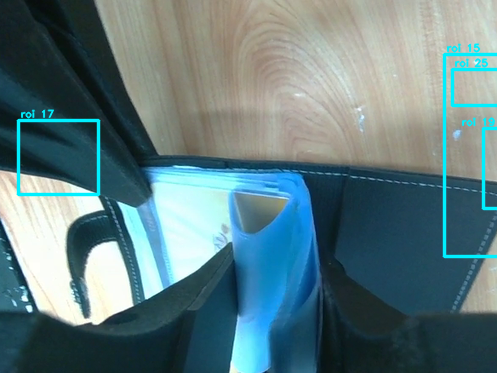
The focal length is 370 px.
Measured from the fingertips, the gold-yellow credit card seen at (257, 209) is 3 centimeters away.
